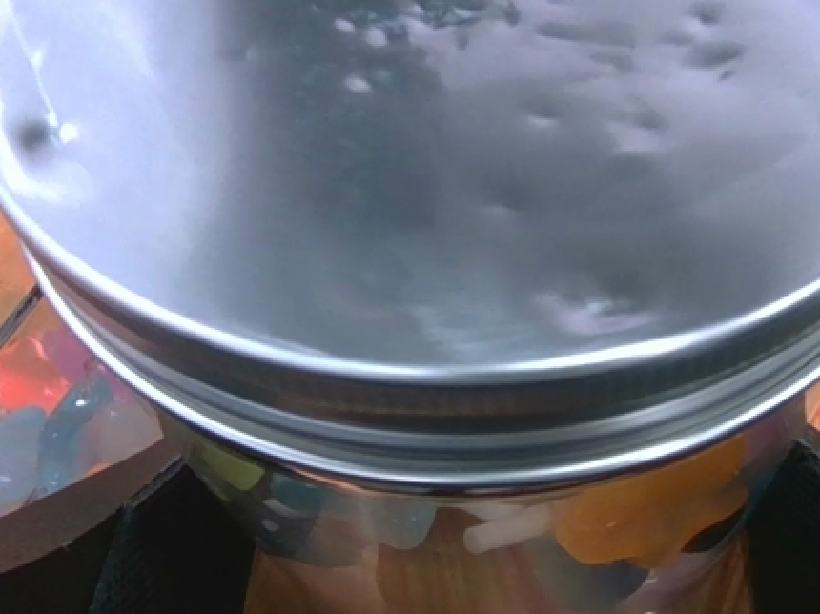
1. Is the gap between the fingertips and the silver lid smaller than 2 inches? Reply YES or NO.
NO
